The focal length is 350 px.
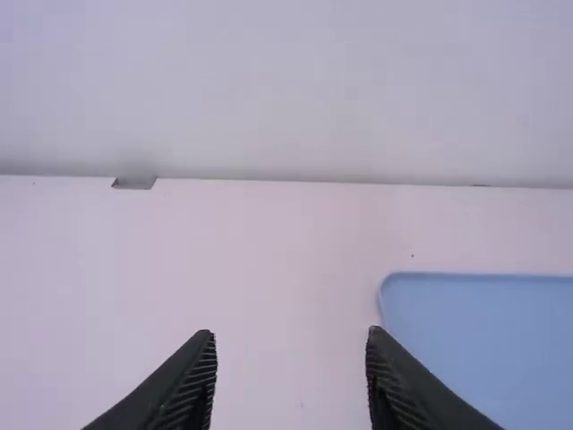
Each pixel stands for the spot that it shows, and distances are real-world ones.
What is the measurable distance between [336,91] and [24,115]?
0.469 m

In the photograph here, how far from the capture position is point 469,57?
463mm

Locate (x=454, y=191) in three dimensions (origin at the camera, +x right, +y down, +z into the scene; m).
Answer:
(0.271, -0.046, 0.568)

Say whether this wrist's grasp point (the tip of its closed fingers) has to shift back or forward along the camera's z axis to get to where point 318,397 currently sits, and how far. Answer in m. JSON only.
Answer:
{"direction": "forward", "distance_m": 0.220}

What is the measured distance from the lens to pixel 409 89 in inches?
19.37

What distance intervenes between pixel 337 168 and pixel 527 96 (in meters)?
0.288

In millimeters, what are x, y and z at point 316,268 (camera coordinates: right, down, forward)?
(35, 60, 433)

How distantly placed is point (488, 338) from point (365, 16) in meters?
0.398

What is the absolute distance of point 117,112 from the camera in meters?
0.523

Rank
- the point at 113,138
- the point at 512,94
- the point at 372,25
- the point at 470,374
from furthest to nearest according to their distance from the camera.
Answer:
the point at 113,138 → the point at 512,94 → the point at 372,25 → the point at 470,374

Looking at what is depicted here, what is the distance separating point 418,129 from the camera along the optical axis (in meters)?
0.532

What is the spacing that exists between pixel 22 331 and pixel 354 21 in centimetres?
51.5

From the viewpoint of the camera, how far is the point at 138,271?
1.376 feet

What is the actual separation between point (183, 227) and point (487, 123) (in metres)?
0.471

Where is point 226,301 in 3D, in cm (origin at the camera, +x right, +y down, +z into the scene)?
(-6.8, 9.1, 39.1)

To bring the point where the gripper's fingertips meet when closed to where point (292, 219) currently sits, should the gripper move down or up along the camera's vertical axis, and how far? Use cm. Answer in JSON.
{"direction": "up", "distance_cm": 3.5}

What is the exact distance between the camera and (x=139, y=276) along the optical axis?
0.414 m

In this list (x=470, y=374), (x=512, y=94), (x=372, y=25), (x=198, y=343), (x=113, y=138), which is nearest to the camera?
(x=198, y=343)

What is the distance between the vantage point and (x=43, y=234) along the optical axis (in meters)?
0.462

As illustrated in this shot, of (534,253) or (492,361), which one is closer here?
(492,361)

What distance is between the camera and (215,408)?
0.305 meters

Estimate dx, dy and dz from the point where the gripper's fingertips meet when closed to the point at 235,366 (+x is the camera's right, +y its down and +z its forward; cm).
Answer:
(-5.0, 10.6, 24.0)

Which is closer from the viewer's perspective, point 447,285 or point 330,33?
point 447,285

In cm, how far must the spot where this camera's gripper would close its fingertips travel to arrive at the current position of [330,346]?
27.9

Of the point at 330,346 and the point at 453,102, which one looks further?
the point at 453,102

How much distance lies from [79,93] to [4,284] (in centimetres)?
27.9

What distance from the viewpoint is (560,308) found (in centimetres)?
39.0
